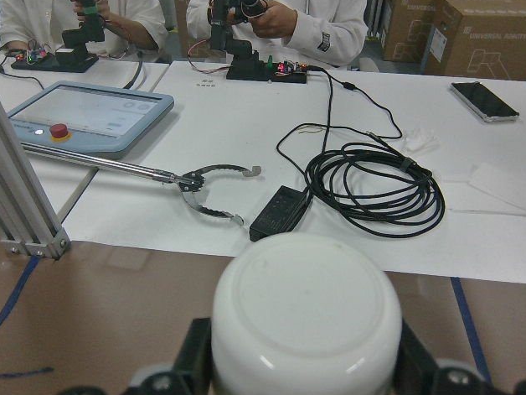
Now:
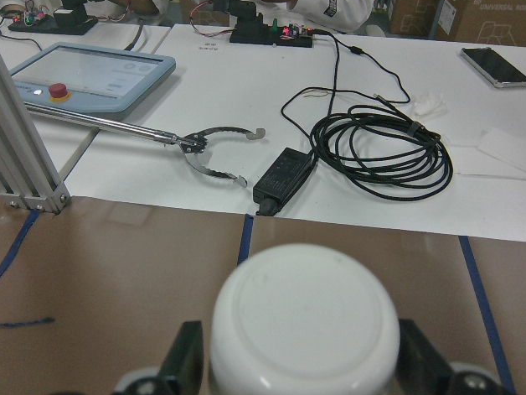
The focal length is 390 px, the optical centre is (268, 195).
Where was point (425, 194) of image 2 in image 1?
[418, 230]
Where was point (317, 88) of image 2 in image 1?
[312, 124]
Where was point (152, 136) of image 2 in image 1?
[151, 175]
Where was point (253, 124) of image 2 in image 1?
[249, 162]
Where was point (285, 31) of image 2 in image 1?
[280, 68]
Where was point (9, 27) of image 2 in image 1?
[12, 65]
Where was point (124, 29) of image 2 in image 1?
[124, 67]
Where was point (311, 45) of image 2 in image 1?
[305, 81]
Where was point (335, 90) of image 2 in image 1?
[329, 126]
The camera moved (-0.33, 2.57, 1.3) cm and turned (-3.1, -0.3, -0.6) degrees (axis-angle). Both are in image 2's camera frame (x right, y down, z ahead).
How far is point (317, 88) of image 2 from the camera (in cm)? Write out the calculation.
In image 1: (312, 124)
Lens distortion: small
With the camera's turn undone = (312, 124) rotated by (3.1, 0.3, 0.6) degrees = (315, 102)
Disparity in y = 102 − 88 = 14 px
Pixels from centre = 102 − 195 = -93 px
Depth = (focal length × move down − pixels from centre × move ahead) / disparity = (390 × 2.57 − (-93) × 1.3) / 14 = (1002.3 − (-120.9)) / 14 = 1123.2 / 14 = 80.2 cm
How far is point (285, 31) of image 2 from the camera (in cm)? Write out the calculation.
In image 1: (280, 68)
Lens distortion: small
With the camera's turn undone = (280, 68) rotated by (3.1, 0.3, 0.6) degrees = (284, 44)
Disparity in y = 44 − 31 = 13 px
Pixels from centre = 44 − 195 = -151 px
Depth = (focal length × move down − pixels from centre × move ahead) / disparity = (390 × 2.57 − (-151) × 1.3) / 13 = (1002.3 − (-196.3)) / 13 = 1198.6 / 13 = 92.2 cm
